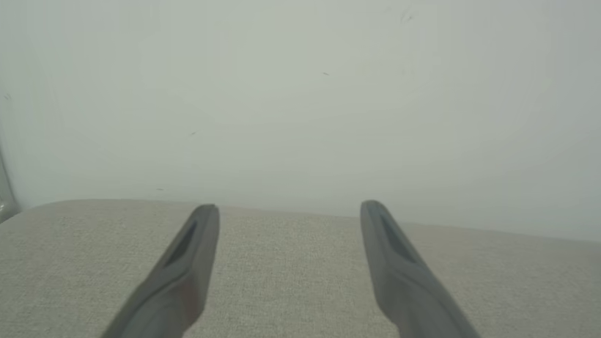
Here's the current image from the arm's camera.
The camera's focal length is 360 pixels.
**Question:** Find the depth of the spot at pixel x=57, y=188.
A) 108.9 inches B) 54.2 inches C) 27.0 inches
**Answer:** C

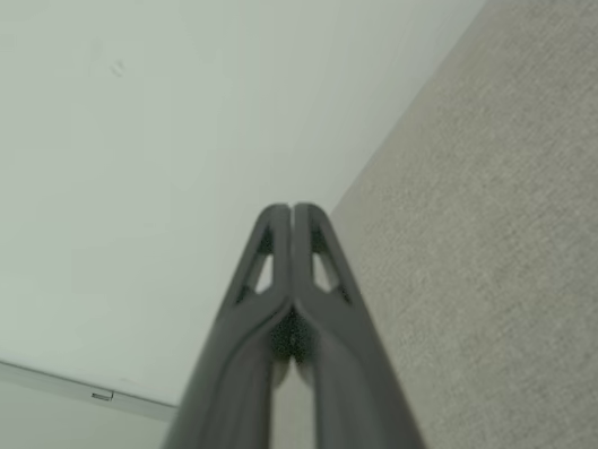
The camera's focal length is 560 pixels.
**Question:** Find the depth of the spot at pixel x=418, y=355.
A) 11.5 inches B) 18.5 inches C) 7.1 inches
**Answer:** A

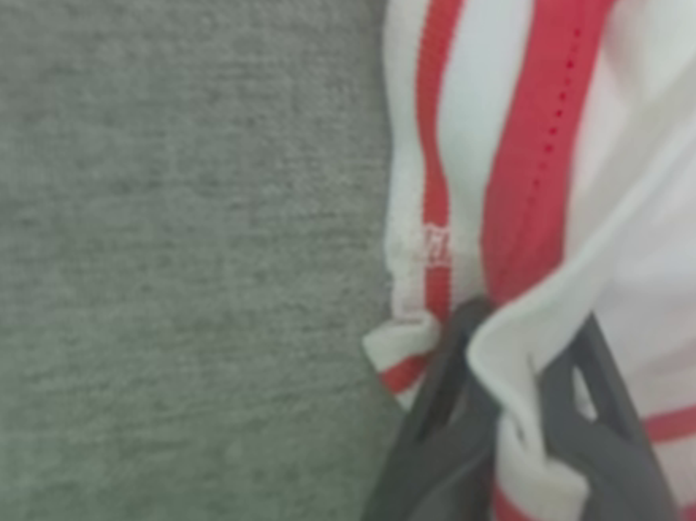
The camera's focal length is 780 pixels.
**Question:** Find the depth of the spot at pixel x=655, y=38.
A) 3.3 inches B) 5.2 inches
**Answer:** A

